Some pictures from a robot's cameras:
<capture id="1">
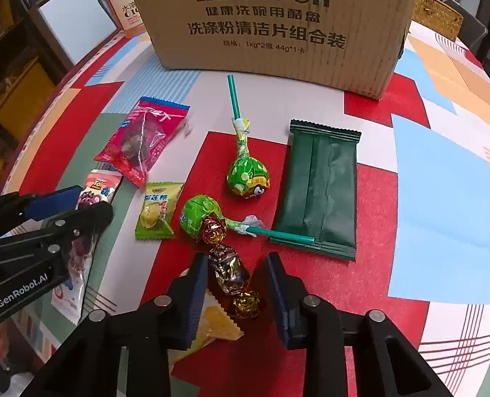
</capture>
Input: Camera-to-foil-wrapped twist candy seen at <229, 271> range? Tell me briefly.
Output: It's 11.2 cm away.
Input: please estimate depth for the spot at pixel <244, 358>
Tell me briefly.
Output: 10.7 cm from the camera.
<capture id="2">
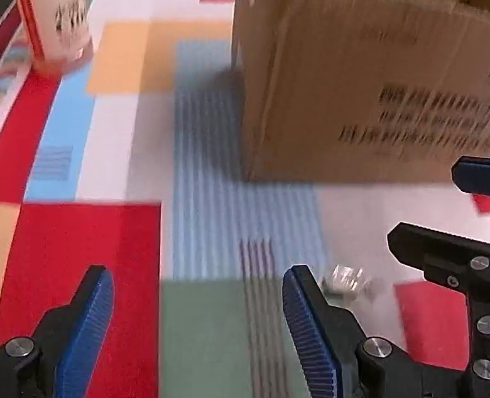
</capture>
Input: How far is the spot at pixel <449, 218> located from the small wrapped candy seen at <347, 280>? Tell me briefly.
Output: 11.5 cm or so.
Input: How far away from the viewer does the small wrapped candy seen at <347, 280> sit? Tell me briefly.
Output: 22.9 cm or so.
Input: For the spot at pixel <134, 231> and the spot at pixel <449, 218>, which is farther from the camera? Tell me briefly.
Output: The more distant is the spot at pixel <449, 218>.
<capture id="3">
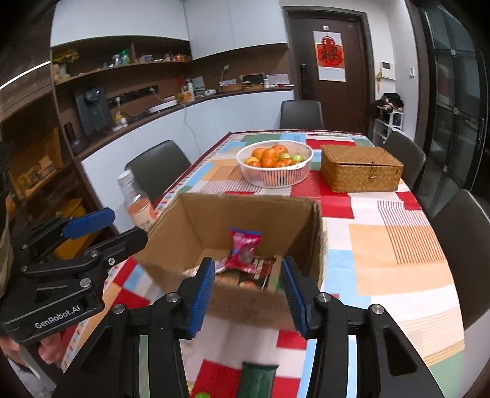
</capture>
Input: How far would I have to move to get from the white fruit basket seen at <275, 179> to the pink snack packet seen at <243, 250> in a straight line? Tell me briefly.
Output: Around 29.0 cm, point to point.
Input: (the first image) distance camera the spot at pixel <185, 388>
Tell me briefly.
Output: 10.0 cm from the camera.
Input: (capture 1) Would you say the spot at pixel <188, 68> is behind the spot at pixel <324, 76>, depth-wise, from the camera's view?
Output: Yes.
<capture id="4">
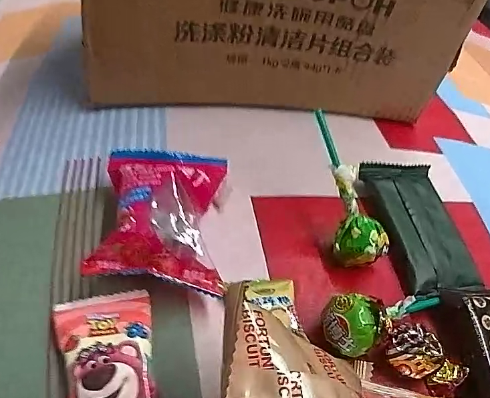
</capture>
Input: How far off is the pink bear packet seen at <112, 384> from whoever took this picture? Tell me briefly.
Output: Depth: 12.8 cm.
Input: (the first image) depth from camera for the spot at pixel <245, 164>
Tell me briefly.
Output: The spot at pixel <245, 164> sits about 13.0 cm away.
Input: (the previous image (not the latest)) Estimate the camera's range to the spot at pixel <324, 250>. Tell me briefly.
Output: It's about 18.5 cm away.
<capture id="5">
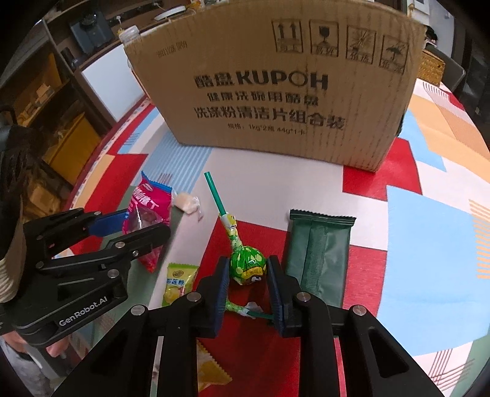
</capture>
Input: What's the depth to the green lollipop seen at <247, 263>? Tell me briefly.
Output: I'd say 11.1 cm.
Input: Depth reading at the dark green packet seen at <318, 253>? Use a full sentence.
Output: The camera is 12.8 cm from the dark green packet seen at <318, 253>.
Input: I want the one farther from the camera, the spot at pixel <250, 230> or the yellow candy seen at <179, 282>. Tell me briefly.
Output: The more distant is the spot at pixel <250, 230>.
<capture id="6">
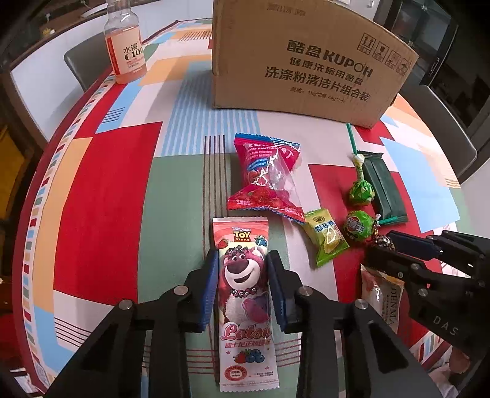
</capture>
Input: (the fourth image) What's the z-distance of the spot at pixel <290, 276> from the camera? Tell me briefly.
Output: 18.5 cm or so.
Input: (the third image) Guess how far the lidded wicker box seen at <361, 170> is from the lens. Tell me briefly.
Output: That's 45.5 cm.
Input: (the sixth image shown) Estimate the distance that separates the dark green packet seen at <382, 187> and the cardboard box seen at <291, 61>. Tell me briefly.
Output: I'd say 16.1 cm.
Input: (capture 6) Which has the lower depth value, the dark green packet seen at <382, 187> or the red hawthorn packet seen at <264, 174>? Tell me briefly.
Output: the red hawthorn packet
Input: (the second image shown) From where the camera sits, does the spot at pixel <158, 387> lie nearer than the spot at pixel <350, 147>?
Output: Yes.
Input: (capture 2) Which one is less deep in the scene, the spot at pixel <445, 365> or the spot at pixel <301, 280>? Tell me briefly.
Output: The spot at pixel <301, 280> is the nearer one.
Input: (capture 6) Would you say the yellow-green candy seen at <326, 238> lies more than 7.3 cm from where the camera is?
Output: Yes.
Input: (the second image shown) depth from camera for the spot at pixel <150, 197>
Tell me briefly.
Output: I'd say 25.7 cm.
